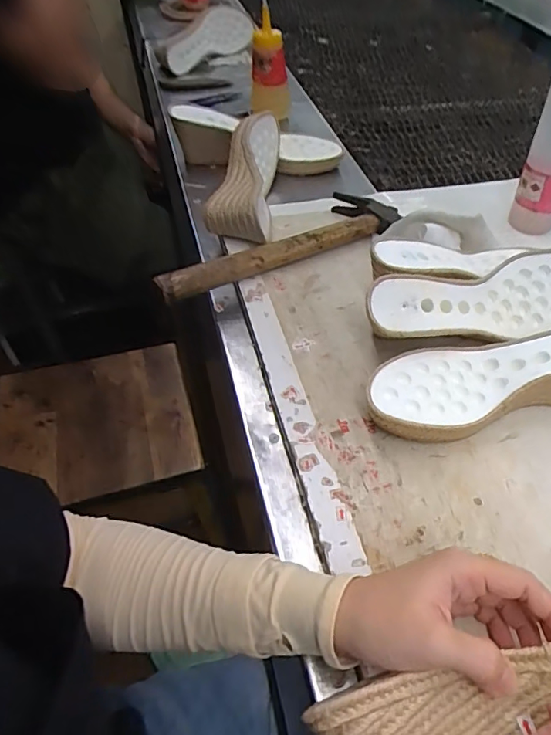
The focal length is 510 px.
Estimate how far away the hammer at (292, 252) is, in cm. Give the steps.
Edges: (155, 283), (384, 203)
Physical span across the line of sight ~ 27.6 cm
Apparent span = sqrt((384 - 155)**2 + (283 - 203)**2) = 243 px
Depth = focal length * physical span / apparent span = 510 * 27.6 / 243 = 57.9 cm
